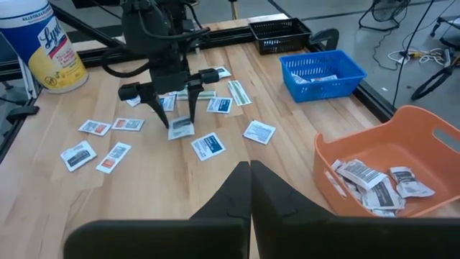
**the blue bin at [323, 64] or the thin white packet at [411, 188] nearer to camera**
the thin white packet

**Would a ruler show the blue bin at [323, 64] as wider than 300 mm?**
no

